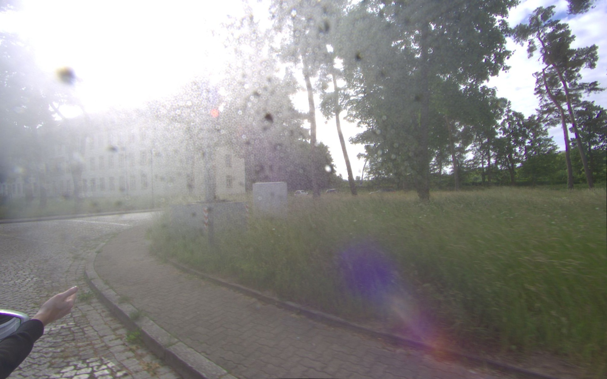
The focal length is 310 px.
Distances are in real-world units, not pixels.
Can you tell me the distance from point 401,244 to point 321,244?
137 centimetres

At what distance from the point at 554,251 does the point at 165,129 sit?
4778 centimetres

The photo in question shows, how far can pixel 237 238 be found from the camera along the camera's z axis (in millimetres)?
5878

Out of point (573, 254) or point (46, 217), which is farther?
point (46, 217)

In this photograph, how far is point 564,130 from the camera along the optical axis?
1524 inches

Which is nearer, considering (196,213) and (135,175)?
(196,213)

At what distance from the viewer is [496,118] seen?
51.6 ft

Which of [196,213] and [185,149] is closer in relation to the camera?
[196,213]

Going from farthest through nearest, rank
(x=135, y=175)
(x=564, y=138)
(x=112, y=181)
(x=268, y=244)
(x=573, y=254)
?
1. (x=112, y=181)
2. (x=135, y=175)
3. (x=564, y=138)
4. (x=268, y=244)
5. (x=573, y=254)

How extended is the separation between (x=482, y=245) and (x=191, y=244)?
5.49 meters

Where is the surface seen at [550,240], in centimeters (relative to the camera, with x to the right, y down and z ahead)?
(244, 43, 307)

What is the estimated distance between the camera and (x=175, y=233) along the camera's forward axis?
24.4ft

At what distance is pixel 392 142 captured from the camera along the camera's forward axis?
1723cm

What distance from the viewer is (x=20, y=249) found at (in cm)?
863

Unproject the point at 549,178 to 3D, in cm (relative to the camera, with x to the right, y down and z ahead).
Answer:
(6239, -415, 7877)

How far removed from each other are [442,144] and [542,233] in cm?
1612

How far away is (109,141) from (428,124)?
173 ft

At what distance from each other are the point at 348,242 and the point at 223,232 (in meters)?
2.87

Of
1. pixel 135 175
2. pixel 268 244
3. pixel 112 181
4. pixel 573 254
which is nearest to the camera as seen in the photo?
pixel 573 254

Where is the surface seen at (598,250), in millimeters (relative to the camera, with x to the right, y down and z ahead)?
(2920, 524, 3075)

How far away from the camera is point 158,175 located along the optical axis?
45.3m

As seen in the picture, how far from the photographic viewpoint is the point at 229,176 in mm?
55337

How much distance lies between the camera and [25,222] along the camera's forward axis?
16.6 meters
